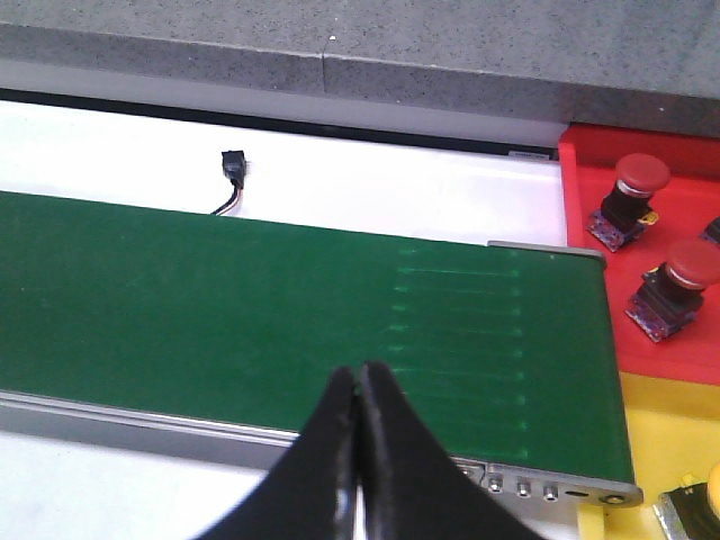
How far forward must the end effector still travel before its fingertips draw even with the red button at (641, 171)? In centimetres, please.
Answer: 31.0 centimeters
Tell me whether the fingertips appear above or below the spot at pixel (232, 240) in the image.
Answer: below
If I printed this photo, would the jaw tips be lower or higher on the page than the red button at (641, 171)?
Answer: lower
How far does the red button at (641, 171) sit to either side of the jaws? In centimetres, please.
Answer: right by 20.4 centimeters
